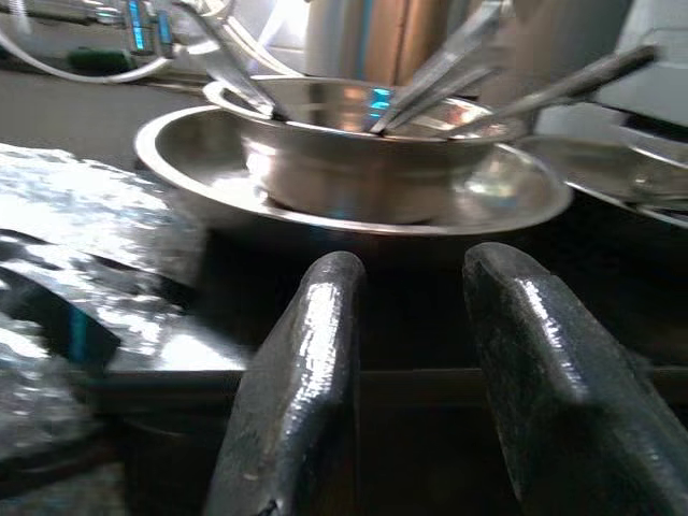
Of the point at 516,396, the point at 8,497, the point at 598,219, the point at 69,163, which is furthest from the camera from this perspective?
the point at 598,219

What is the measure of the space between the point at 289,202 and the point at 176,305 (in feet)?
0.249

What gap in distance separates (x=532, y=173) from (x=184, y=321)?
175 millimetres

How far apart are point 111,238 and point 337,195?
9.0cm

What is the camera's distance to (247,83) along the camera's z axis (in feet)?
0.627

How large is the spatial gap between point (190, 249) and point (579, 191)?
0.604 ft

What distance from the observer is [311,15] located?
42.6cm

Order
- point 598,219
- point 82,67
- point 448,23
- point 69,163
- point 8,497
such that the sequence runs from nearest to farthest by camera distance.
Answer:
point 8,497
point 69,163
point 598,219
point 448,23
point 82,67

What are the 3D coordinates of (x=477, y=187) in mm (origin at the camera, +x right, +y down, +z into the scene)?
(74, -35, 236)

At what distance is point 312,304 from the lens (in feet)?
0.232

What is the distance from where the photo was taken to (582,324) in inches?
2.51

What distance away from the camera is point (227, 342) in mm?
135

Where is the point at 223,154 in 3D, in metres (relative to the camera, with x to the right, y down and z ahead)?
(-0.065, -0.052, 0.234)

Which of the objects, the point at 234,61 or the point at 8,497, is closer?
the point at 8,497

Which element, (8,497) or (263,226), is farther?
(263,226)

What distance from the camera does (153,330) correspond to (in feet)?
0.422

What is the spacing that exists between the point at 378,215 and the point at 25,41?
0.504 m

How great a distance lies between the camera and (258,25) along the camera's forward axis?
509 mm

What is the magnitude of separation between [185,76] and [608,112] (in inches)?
18.45

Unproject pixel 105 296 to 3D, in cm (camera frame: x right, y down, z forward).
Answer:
(-7.0, 1.4, 12.6)

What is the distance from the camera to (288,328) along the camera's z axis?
0.067 meters

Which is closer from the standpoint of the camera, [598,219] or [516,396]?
[516,396]

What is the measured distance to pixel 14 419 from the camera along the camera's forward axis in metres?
0.101
